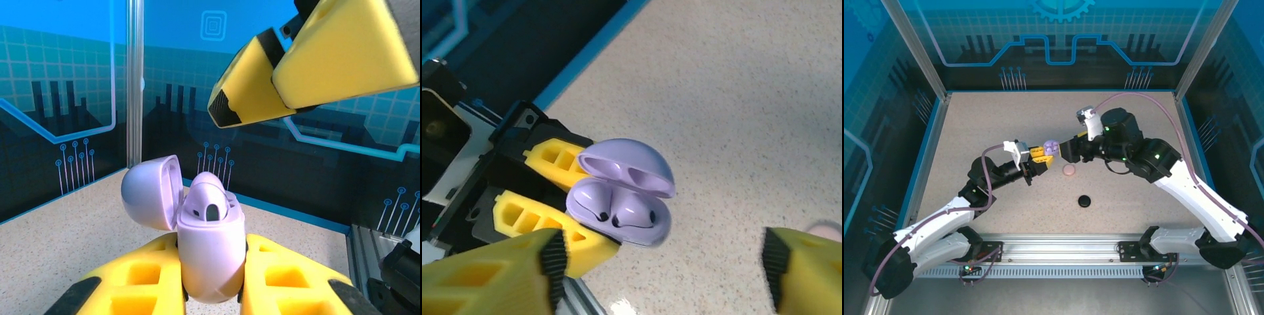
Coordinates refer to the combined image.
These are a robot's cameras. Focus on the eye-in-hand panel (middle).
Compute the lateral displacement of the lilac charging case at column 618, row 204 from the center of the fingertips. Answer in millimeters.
left 19 mm
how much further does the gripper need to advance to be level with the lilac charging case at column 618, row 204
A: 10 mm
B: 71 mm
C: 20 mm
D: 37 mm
D: 37 mm
